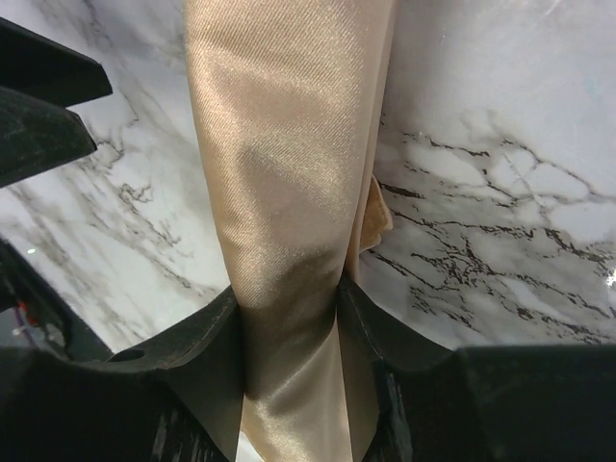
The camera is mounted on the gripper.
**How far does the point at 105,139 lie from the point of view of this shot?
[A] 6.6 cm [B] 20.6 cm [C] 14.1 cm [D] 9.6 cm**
B

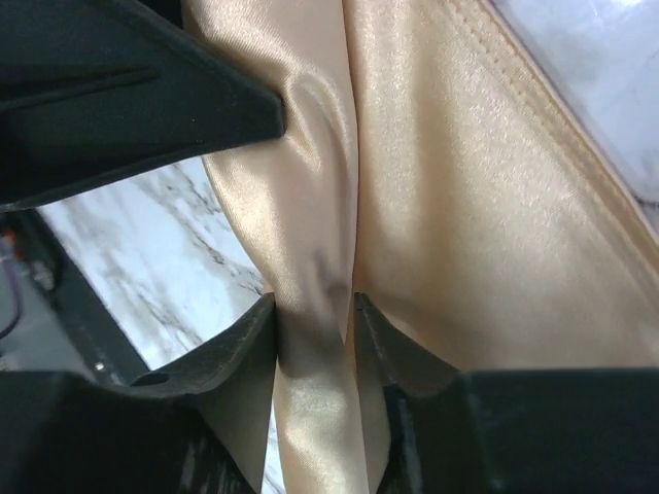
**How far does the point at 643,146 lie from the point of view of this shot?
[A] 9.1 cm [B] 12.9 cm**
A

